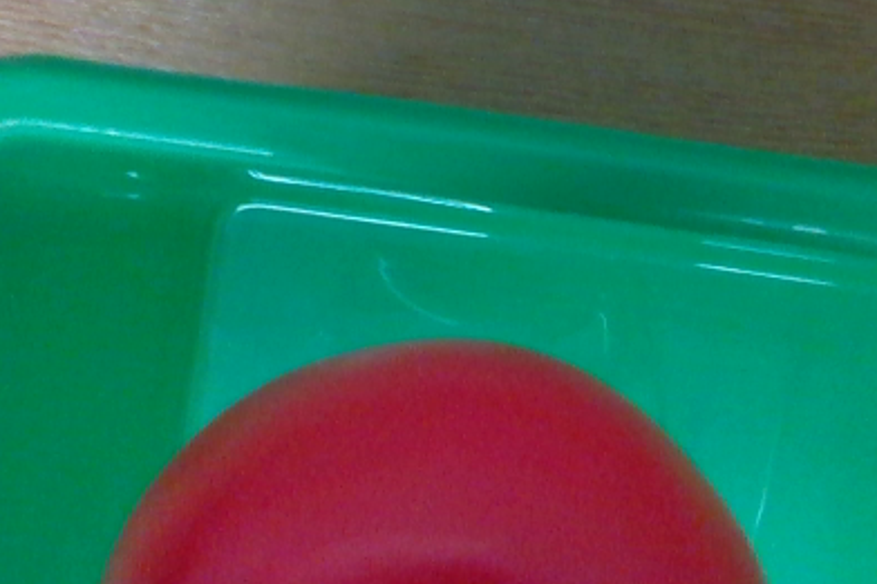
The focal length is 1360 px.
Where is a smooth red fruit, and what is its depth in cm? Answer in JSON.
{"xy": [419, 513], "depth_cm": 12.7}
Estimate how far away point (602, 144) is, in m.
0.21
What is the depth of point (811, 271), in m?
0.33
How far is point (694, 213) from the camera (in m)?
0.21
